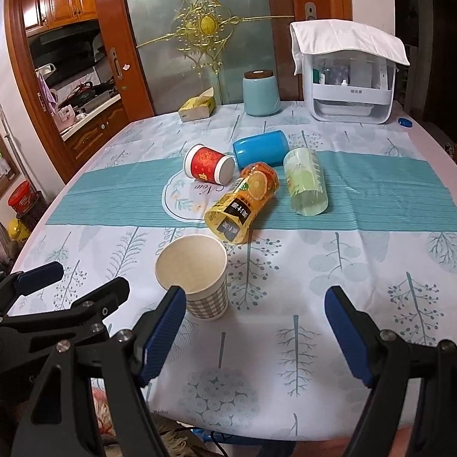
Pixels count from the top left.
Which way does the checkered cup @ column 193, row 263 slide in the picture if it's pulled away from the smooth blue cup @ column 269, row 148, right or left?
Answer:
left
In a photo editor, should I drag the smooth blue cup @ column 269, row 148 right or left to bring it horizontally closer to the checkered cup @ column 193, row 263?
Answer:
left
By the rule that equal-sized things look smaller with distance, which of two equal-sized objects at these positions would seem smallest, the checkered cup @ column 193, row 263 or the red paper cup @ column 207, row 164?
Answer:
the red paper cup
